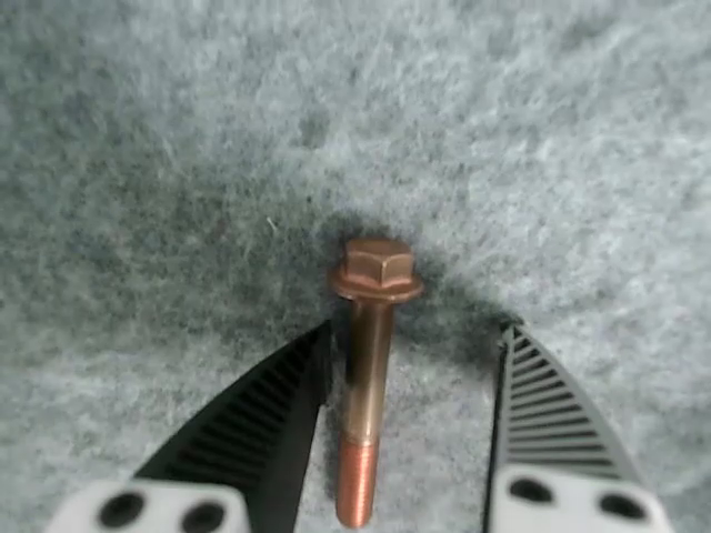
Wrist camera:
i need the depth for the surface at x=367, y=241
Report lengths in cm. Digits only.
10.4
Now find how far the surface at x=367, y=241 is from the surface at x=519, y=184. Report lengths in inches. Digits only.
1.3
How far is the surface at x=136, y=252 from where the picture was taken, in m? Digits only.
0.115
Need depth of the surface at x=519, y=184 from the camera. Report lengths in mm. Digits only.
105
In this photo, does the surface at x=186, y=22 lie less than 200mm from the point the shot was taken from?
Yes
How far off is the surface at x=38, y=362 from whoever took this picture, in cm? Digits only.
12.3
